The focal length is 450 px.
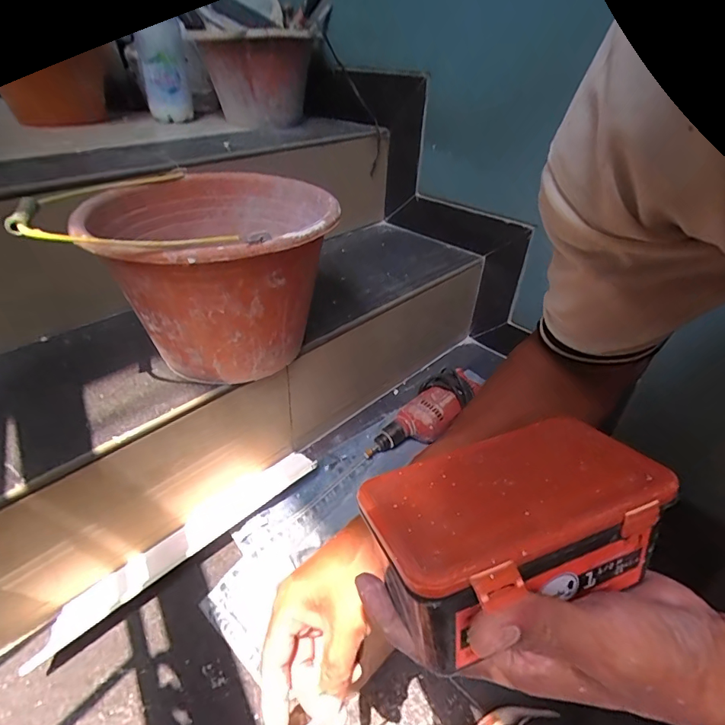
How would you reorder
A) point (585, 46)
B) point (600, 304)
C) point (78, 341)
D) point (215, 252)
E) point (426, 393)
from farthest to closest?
point (585, 46), point (426, 393), point (78, 341), point (215, 252), point (600, 304)

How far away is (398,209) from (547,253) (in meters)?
0.347

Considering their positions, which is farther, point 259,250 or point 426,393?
point 426,393

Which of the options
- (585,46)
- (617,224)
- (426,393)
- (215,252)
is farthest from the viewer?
(585,46)

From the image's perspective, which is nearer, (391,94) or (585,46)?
(585,46)

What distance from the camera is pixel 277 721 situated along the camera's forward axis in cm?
31.4

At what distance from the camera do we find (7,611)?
50.1cm

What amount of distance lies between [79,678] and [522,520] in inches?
20.98

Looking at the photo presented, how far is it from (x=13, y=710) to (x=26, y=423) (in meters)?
0.289

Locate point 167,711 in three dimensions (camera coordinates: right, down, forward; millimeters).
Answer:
(-198, 354, 456)

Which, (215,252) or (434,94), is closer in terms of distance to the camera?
(215,252)

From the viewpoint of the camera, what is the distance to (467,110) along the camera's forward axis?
2.919 ft

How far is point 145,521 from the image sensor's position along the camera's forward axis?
0.602 meters

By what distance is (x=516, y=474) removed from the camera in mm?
234

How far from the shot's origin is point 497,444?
0.263 m

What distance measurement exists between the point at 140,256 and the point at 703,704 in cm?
48.1

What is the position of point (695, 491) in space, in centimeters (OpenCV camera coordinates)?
(52.2, 20.2, 70.5)

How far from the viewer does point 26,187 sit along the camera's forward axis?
1.852ft

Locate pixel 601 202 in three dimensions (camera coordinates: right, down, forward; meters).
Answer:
(0.138, -0.092, 0.260)

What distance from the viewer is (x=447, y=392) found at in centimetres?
76.2

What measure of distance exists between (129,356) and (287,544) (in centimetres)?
33.5

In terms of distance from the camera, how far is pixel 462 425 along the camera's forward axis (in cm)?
39.3

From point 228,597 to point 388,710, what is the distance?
30.2cm
